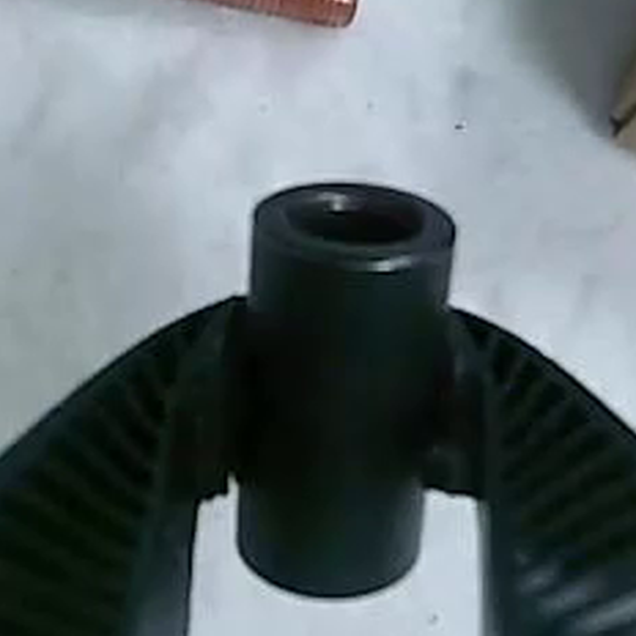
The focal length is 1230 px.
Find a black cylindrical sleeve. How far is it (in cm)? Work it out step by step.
Position in the image: (344, 415)
Edges: (336, 595), (359, 184)
Apparent span = sqrt((359 - 336)^2 + (595 - 184)^2) = 412 px
True span ≈ 4.2 cm
Depth = focal length * true span / apparent span = 1230 * 4.2 / 412 = 12.5 cm
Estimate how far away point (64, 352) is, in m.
0.162
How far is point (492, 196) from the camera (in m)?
0.183
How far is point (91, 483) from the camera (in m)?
0.102
